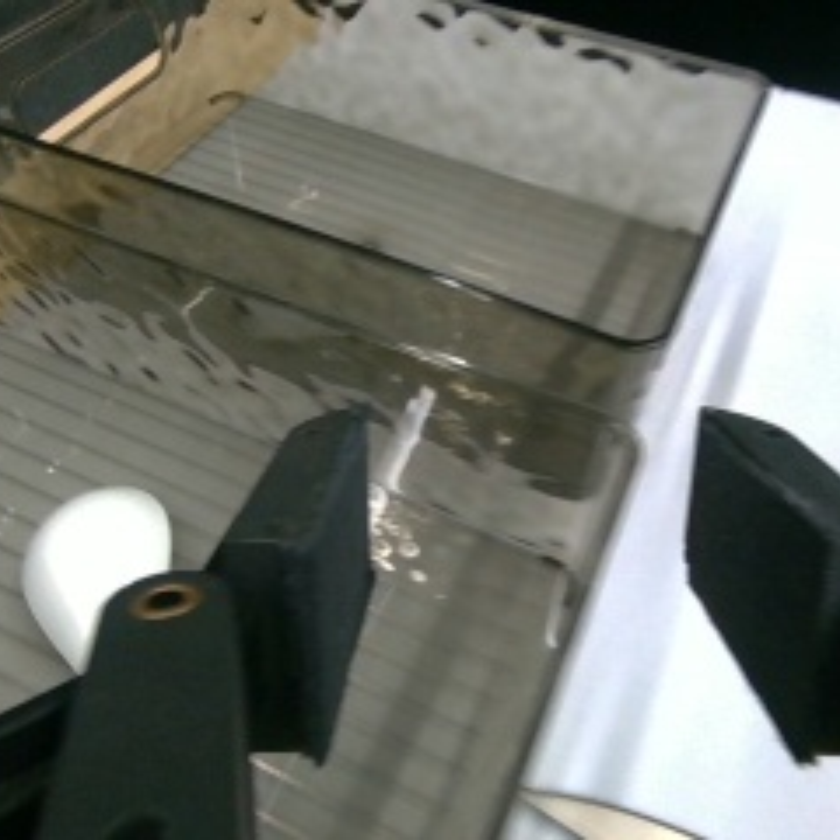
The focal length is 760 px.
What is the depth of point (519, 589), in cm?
23.4
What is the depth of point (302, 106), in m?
0.38
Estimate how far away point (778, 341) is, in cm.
30.3
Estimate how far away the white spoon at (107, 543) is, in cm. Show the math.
Real size ~ 4.6 cm
Edge pixels: (40, 622), (149, 495)
Size in the image = sqrt((149 - 40)**2 + (622 - 495)**2) = 167 px
Distance = focal length * real size / size in the image = 760 * 4.6 / 167 = 20.9 cm
